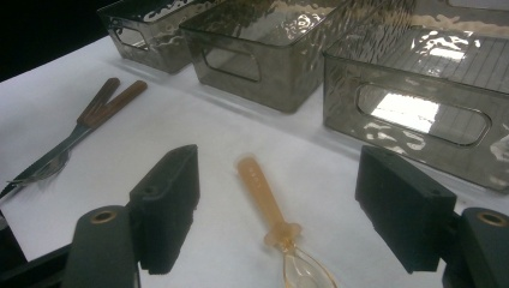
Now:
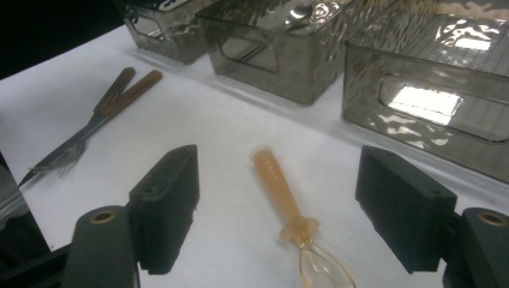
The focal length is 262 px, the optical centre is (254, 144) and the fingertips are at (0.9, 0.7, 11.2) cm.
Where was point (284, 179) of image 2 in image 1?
[267, 186]
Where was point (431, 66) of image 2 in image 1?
[404, 75]
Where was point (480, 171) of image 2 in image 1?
[453, 173]
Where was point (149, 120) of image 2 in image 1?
[134, 130]
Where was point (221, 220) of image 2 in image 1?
[206, 227]
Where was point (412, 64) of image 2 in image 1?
[386, 73]
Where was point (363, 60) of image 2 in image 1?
[341, 70]
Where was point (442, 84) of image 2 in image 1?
[414, 92]
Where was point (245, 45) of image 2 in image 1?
[229, 55]
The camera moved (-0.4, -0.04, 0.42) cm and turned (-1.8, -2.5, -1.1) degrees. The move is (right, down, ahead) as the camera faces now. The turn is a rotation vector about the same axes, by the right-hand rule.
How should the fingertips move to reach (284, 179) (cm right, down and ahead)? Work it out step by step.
Same point in image 1: (267, 186)
Lens distortion: small
With the camera's turn undone = (267, 186) rotated by (1.8, 2.5, 1.1) degrees = (278, 178)
Parallax in x = 278 − 284 = -6 px, too small to triangulate
Depth by eye ≈ 20.3 cm
Right of the camera = (x − centre x) × depth ÷ focal length = (284 − 254) × 20.3 ÷ 262 = 2.3 cm
Down from the camera = (y − centre y) × depth ÷ focal length = (179 − 144) × 20.3 ÷ 262 = 2.7 cm
From the fingertips = (right, down, depth) − fingertips = (2.3, 2.7, 20.3) − (0.9, 0.7, 11.2) = (1.4, 2.0, 9.1) cm
Would closing now pinch that exact spot? no
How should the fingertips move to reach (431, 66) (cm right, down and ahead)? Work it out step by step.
Same point in image 1: (404, 75)
Lens distortion: small
With the camera's turn undone = (404, 75) rotated by (1.8, 2.5, 1.1) degrees = (422, 67)
Parallax in x = 422 − 431 = -9 px, too small to triangulate
Depth by eye ≈ 16.5 cm
Right of the camera ≈ 11.3 cm
Down from the camera ≈ -5.0 cm
From the fingertips = (right, down, depth) − fingertips = (11.3, -5.0, 16.5) − (0.9, 0.7, 11.2) = (10.4, -5.7, 5.3) cm
Would closing now pinch that exact spot? no
